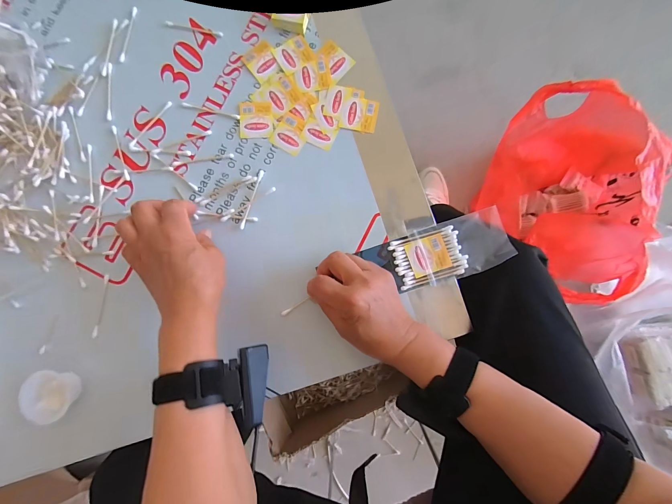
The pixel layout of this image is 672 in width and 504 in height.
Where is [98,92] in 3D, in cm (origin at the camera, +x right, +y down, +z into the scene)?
(-29.0, -19.5, 38.3)

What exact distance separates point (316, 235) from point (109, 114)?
293mm

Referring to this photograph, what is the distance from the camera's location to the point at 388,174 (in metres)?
0.366

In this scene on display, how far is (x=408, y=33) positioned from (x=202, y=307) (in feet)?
3.098

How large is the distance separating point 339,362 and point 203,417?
0.518 feet

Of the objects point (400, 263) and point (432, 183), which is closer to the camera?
point (400, 263)

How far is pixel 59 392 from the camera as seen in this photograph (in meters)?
0.327

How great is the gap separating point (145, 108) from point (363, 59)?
0.899 feet

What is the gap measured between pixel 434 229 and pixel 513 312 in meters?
0.117

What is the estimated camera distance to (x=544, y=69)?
3.012ft

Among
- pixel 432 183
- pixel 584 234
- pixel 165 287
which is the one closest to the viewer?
pixel 165 287

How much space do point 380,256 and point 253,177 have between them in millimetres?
175

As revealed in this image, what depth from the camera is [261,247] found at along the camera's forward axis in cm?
36.8

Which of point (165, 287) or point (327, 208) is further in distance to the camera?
point (327, 208)

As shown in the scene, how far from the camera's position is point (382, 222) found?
364 mm

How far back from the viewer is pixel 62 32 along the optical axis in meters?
0.396

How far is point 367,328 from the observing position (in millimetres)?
295

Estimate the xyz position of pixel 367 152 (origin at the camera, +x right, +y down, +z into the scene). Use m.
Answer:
(0.038, -0.119, 0.372)

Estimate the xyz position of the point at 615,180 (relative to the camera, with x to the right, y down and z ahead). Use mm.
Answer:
(660, -169, 738)

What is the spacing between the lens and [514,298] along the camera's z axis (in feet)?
1.041

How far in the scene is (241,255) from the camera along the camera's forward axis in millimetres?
360

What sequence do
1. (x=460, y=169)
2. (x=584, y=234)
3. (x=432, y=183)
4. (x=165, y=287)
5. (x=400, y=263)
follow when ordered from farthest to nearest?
(x=460, y=169) > (x=432, y=183) > (x=584, y=234) > (x=400, y=263) > (x=165, y=287)

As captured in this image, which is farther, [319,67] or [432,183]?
[432,183]
